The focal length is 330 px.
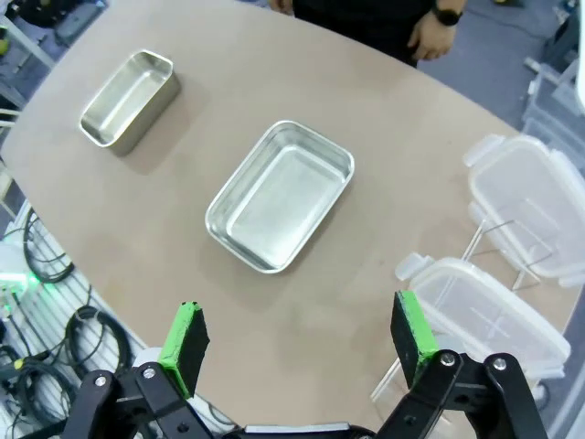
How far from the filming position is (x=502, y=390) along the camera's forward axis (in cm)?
7.3

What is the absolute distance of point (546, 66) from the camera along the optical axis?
49.38 inches

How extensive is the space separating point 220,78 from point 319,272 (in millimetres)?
363

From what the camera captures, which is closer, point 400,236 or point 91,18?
point 400,236

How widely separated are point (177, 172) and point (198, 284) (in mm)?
178

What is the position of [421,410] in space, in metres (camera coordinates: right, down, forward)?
(0.033, 0.047, 0.072)

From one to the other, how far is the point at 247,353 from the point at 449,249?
0.30 meters

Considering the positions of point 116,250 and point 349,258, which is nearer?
point 349,258

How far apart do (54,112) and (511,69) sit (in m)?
2.00

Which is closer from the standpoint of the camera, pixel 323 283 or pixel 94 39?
pixel 323 283

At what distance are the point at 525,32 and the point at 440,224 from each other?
199.3cm

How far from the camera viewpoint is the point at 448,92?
462 millimetres

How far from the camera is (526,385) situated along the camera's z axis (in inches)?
2.80

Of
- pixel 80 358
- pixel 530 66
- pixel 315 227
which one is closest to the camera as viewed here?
pixel 315 227

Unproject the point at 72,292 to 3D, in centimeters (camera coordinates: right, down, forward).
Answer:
(-50.3, 14.8, 63.8)

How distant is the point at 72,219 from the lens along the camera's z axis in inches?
20.17

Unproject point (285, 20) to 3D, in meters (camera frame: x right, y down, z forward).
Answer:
(-0.013, -0.383, 0.537)

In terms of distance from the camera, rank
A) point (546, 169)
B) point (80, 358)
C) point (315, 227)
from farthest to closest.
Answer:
point (80, 358) > point (315, 227) > point (546, 169)

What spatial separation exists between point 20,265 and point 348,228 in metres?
0.79

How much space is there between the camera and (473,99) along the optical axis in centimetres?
137.4

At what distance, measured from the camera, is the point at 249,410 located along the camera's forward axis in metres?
0.40

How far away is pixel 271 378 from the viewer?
0.41 m

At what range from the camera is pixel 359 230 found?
0.44 m
